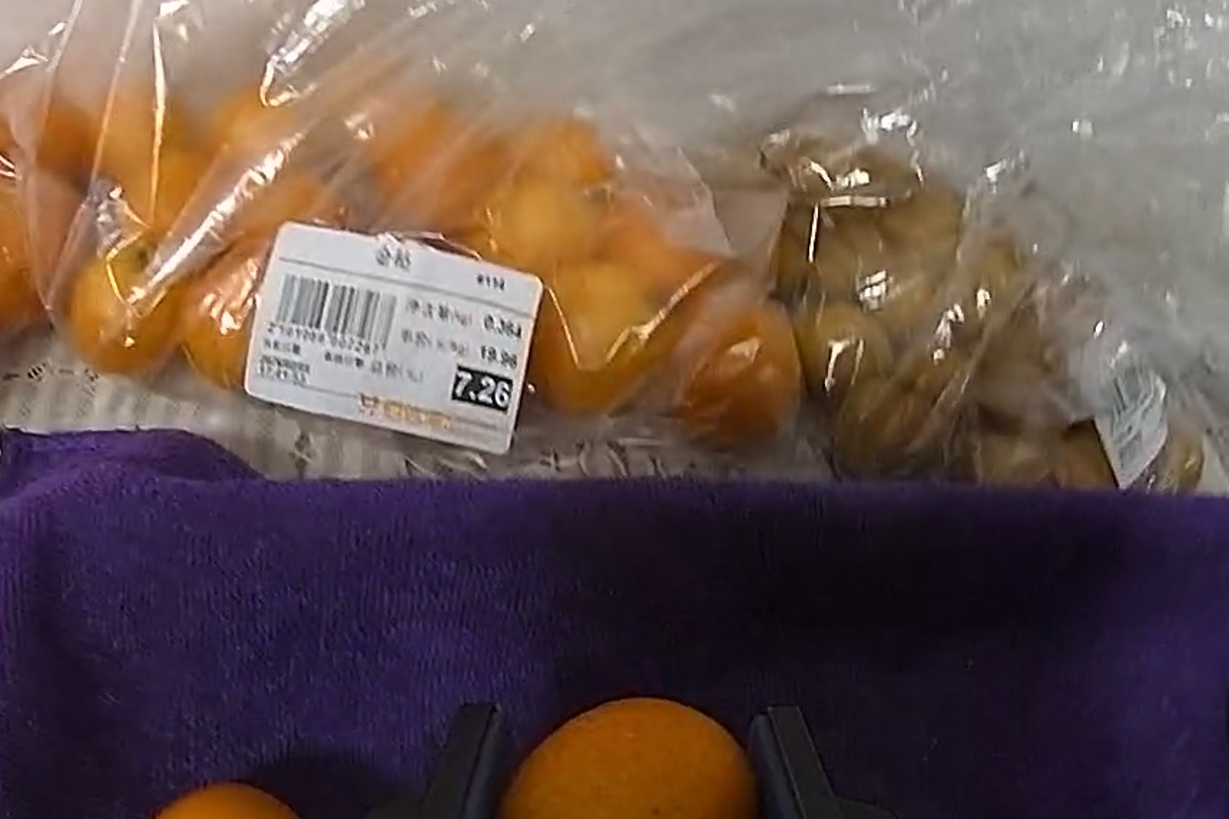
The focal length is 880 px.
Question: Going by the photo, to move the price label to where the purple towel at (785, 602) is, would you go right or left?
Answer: Right.

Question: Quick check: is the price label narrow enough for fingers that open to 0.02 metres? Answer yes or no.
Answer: No.

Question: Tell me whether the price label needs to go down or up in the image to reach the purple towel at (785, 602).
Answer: Down.

